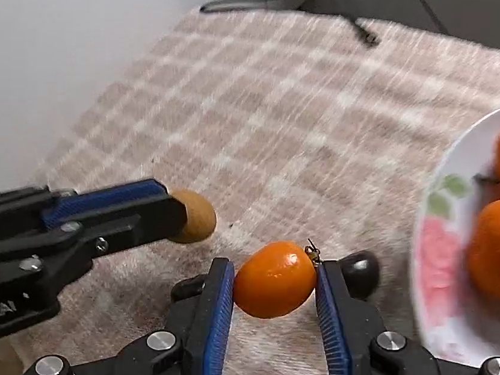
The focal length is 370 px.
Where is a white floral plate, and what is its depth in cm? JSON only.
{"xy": [467, 327], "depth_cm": 11.9}
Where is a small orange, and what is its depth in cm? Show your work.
Position in the image: (276, 278)
Edges: (245, 311), (304, 252)
Size in pixels = sqrt((304 - 245)^2 + (311 - 252)^2) = 83 px
Real size: about 2.8 cm
Distance from the camera = focal length * real size / size in pixels = 370 * 2.8 / 83 = 12.5 cm
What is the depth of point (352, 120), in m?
0.227
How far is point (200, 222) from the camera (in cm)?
16.2
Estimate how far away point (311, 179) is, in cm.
21.0
